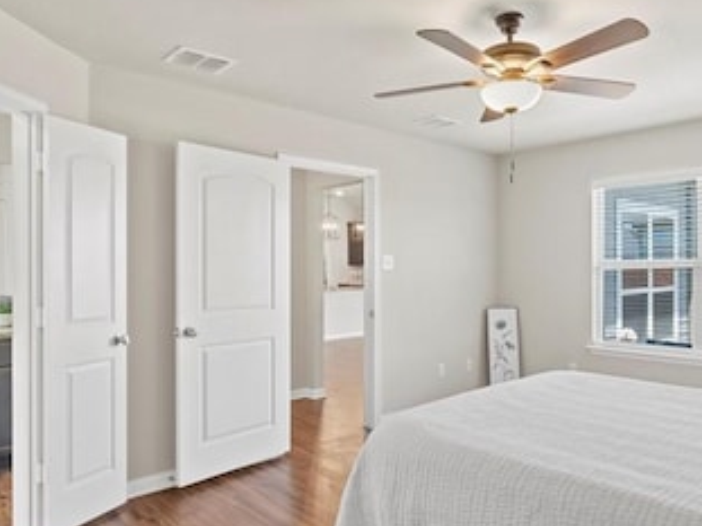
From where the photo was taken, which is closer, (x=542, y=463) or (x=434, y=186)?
(x=542, y=463)

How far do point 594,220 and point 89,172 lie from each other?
158 inches

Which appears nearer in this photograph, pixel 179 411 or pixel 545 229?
pixel 179 411

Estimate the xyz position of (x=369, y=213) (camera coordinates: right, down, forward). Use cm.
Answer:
(18, -41, 492)

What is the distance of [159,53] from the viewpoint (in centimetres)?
330

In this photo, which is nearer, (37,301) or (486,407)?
(486,407)

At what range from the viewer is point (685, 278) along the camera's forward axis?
4.60 metres

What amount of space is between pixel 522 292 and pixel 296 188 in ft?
8.35

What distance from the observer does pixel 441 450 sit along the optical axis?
78.4 inches

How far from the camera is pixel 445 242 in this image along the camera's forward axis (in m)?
5.43

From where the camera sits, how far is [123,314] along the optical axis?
3.46 m

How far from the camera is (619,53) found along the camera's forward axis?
9.94ft

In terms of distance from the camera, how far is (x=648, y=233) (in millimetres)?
4819

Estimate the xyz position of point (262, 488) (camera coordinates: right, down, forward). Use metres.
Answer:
(-0.51, 1.37, 3.61)

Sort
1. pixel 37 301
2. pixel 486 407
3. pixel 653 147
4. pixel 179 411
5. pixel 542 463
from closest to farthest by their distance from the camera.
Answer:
pixel 542 463 < pixel 486 407 < pixel 37 301 < pixel 179 411 < pixel 653 147

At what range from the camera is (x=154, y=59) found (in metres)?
3.41

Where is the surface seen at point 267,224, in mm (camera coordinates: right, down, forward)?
(-548, -263, 4129)

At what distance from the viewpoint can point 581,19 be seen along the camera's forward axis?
260cm

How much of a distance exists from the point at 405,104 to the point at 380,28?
134cm

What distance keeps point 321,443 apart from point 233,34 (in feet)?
9.78

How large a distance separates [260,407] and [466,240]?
262 cm

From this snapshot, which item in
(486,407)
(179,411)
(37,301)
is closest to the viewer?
(486,407)

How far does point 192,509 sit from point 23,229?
172 cm
